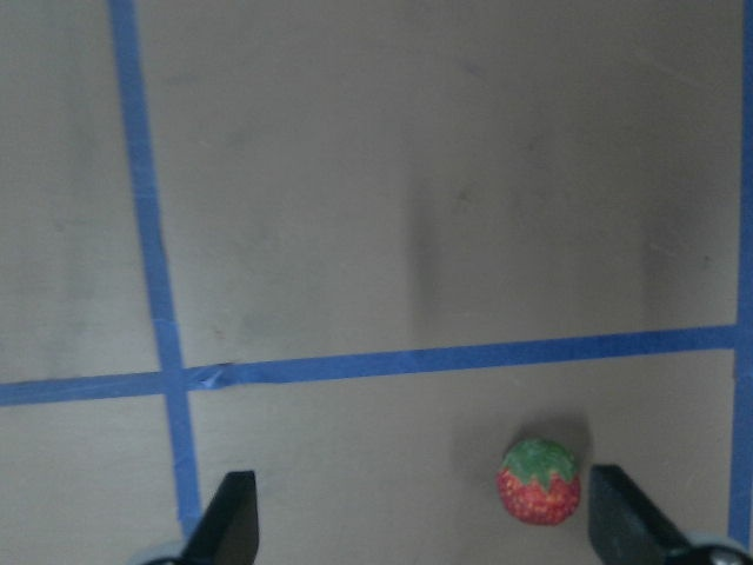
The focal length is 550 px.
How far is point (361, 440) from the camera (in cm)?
22.9
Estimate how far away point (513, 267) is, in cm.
21.8
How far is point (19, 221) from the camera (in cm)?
21.5
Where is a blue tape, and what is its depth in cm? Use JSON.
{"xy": [153, 259], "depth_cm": 21.8}
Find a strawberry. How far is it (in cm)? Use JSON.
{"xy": [537, 477], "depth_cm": 20.5}
